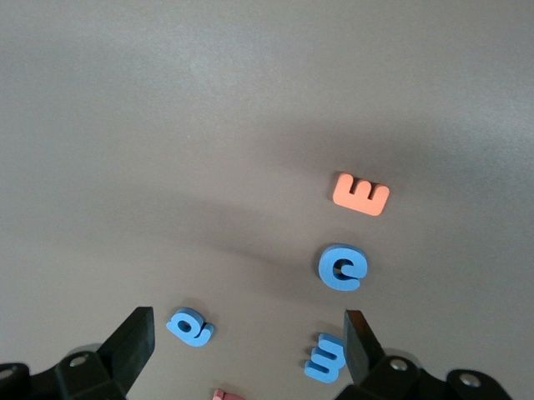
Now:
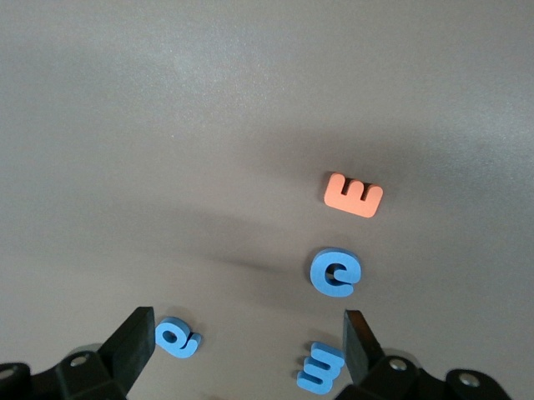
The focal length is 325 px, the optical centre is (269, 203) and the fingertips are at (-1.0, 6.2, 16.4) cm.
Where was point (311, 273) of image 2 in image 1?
[319, 268]
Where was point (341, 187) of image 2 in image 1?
[349, 187]
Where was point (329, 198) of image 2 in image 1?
[338, 197]
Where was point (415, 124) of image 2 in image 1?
[421, 127]
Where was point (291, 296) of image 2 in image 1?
[300, 289]
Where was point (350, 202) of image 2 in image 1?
[358, 201]
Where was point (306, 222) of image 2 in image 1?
[315, 219]
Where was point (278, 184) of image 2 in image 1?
[289, 183]
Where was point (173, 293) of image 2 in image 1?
[186, 285]
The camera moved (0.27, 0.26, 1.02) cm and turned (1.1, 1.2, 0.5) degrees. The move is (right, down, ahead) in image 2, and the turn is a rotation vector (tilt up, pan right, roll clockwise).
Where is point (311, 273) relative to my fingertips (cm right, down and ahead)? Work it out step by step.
In image 1: (319, 268)
Lens distortion: small
Corrected for the turn = (319, 268) rotated by (-1.1, -1.2, -0.5) degrees = (313, 274)
Shift in x = 313 - 311 = 2 px, too small to triangulate
Estimated depth ≈ 20.9 cm
Right of the camera = (x - centre x) × depth / focal length = (311 - 269) × 20.9 / 325 = 2.7 cm
Down from the camera = (y - centre y) × depth / focal length = (273 - 203) × 20.9 / 325 = 4.5 cm
Offset = (right, down, depth) - fingertips = (2.7, 4.5, 20.9) - (-1.0, 6.2, 16.4) = (3.7, -1.7, 4.5) cm
Between the fingers? no
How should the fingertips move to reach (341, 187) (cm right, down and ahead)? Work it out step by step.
In image 1: (349, 187)
Lens distortion: small
Corrected for the turn = (349, 187) rotated by (-1.1, -1.2, -0.5) degrees = (342, 193)
Shift in y = 193 - 187 = 6 px, too small to triangulate
Estimated depth ≈ 19.3 cm
Right of the camera = (x - centre x) × depth / focal length = (341 - 269) × 19.3 / 325 = 4.3 cm
Down from the camera = (y - centre y) × depth / focal length = (187 - 203) × 19.3 / 325 = -1.0 cm
Offset = (right, down, depth) - fingertips = (4.3, -1.0, 19.3) - (-1.0, 6.2, 16.4) = (5.3, -7.2, 2.9) cm
Between the fingers? no
